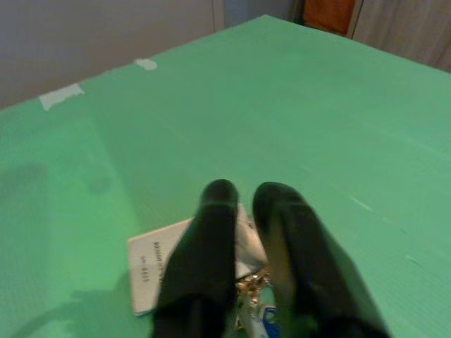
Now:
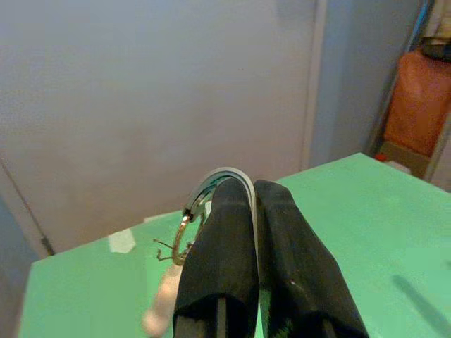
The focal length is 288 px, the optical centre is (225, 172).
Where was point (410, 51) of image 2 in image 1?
out of view
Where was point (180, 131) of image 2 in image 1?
[31, 18]
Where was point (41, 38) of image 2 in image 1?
out of view
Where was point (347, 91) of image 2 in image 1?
out of view
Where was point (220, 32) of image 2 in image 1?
out of view
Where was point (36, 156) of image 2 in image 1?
out of view
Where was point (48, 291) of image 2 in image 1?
out of view
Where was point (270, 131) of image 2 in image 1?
[164, 13]
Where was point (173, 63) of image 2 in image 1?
out of view
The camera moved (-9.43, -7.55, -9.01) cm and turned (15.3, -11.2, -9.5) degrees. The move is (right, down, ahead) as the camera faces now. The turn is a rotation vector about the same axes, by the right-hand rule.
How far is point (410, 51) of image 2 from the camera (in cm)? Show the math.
Match in image 1: out of view, so can't triangulate
Depth ≈ 93.9 cm
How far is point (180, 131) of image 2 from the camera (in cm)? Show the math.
Match in image 1: (31, 18)
Lens distortion: small
Without the rotation = (31, 18) rotated by (-15.3, 11.2, 9.5) degrees = (135, 96)
Shift in x = 135 − 180 = -45 px
Pixels from centre = 135 − 225 = -90 px
Depth = (focal length × move right − pixels from centre × move ahead) / shift = (288 × (-9.43) − (-90) × (-9.01)) / (-45) = (-2715.84 − 810.9) / (-45) = -3526.74 / (-45) = 78.4 cm
